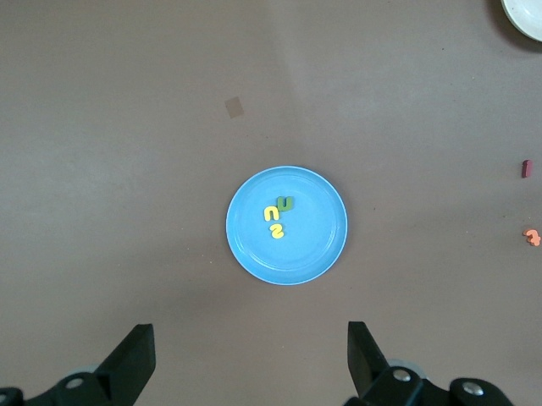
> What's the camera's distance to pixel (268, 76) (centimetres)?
52.8 centimetres
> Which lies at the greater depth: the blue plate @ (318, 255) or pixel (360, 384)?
The blue plate @ (318, 255)
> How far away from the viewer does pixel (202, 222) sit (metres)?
0.564 metres
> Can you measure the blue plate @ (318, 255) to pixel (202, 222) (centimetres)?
20.4 centimetres
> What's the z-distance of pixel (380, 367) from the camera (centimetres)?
11.4 centimetres
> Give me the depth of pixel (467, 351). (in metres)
0.586 metres
